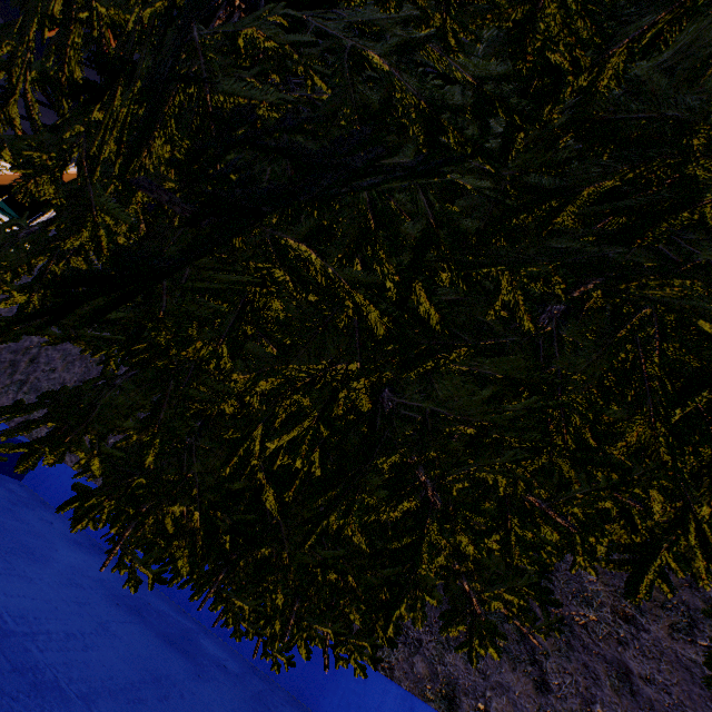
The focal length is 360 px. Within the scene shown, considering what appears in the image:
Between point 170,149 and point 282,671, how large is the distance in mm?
4282

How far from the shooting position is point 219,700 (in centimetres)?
248

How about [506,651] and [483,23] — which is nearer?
[483,23]

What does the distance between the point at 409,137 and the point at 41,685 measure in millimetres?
3079

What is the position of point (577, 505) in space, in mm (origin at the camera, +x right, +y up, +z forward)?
(690, -465, 1106)

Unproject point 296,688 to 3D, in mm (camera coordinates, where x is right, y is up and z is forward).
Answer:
(-548, -3055, 3275)

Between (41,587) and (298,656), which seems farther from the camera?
(298,656)

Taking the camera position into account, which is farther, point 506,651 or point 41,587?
point 506,651

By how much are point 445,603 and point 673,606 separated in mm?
1918

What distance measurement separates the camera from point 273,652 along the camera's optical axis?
2686 mm

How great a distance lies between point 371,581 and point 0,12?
5268 millimetres

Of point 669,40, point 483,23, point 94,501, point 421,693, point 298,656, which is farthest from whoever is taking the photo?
point 298,656

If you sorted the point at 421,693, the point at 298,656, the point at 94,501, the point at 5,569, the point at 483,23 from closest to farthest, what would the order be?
the point at 483,23 → the point at 94,501 → the point at 5,569 → the point at 421,693 → the point at 298,656

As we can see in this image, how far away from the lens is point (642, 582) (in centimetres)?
247

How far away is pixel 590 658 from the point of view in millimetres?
2988

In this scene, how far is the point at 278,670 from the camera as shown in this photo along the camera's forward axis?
8.57 ft

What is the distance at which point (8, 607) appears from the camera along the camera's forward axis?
219cm

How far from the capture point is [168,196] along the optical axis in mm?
511

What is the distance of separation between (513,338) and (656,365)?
591mm

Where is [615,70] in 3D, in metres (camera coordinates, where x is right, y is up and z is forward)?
(1.00, 1.10, 1.37)

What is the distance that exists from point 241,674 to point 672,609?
375cm

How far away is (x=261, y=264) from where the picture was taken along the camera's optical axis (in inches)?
55.2

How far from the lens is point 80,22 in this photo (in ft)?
4.67
